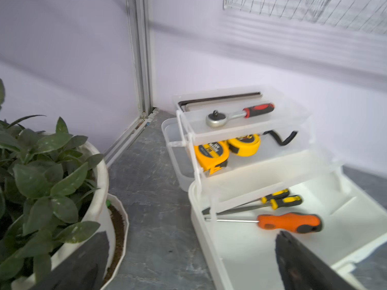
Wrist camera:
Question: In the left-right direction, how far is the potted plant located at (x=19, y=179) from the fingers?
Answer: My estimate is 10.2 cm to the left.

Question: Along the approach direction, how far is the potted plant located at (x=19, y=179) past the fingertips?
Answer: Estimated 2.2 cm.

